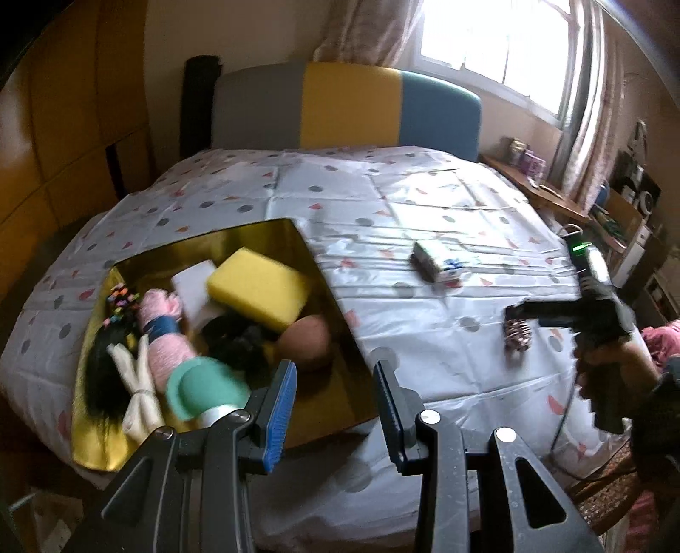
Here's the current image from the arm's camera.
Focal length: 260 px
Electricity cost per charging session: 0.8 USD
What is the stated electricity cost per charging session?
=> 0.8 USD per session.
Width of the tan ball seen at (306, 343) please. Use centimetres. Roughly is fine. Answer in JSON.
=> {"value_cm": 5}
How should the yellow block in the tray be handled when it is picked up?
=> It should be gripped gently by its opposite sides and lifted straight up, clear of the neighbouring items.
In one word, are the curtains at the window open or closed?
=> Open.
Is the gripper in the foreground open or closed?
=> The gripper is open, with a clear gap between its two fingers.
